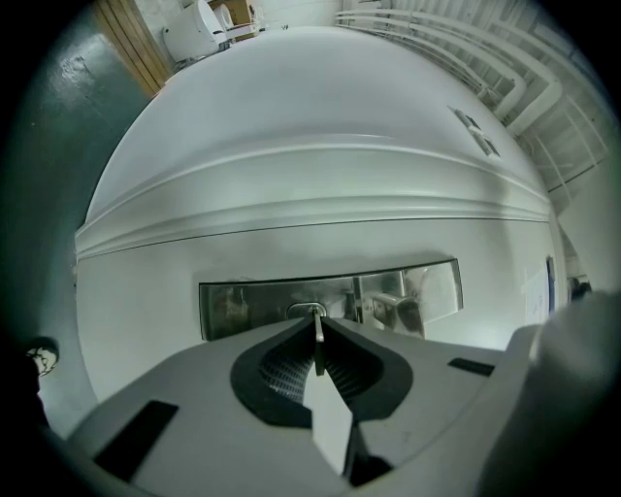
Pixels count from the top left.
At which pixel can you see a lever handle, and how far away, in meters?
[407, 312], 0.090 m

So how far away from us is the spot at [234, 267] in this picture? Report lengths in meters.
I'd estimate 0.152 m.

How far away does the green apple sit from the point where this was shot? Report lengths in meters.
There isn't a green apple in this view.

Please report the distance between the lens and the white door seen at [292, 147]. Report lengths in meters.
Approximately 0.159 m.

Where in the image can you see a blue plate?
I don't see any blue plate in this image.

